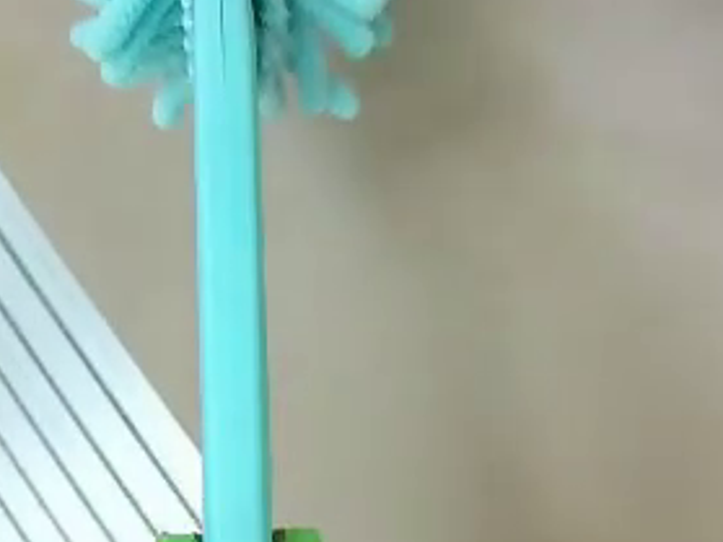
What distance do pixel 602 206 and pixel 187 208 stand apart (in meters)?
0.164

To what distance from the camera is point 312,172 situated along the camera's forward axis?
1.189 ft

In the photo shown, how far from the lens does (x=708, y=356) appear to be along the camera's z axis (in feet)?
1.071

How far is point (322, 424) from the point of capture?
0.367 meters

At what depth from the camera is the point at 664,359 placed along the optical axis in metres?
0.331

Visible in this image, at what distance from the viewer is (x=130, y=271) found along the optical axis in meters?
0.385

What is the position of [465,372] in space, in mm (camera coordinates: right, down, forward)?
(40, 38, 351)

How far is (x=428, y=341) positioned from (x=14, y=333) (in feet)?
1.062

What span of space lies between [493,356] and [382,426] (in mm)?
52

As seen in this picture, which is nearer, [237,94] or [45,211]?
[237,94]

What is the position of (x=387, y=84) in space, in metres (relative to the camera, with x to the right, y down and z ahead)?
(0.011, -0.071, 0.353)

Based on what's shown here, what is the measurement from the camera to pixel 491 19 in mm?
341

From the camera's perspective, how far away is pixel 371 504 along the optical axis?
363mm

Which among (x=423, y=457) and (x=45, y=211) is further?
(x=45, y=211)

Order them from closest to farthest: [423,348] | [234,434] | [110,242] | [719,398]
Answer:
[234,434]
[719,398]
[423,348]
[110,242]

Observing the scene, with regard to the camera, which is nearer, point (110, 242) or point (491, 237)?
point (491, 237)

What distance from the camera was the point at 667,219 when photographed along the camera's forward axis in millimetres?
328

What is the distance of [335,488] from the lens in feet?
1.203

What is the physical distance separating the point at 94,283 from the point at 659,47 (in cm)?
24.9

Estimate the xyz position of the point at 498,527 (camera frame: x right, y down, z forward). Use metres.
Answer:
(0.055, 0.097, 0.350)

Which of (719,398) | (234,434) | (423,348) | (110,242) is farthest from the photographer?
(110,242)

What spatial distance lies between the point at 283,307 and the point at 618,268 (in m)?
0.130

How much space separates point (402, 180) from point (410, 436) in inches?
3.84
